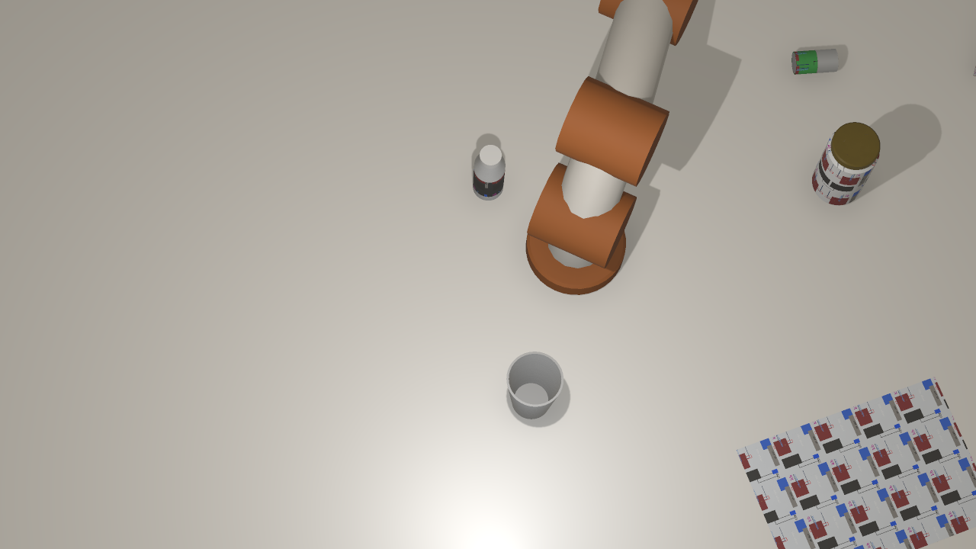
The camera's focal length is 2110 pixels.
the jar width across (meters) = 0.07
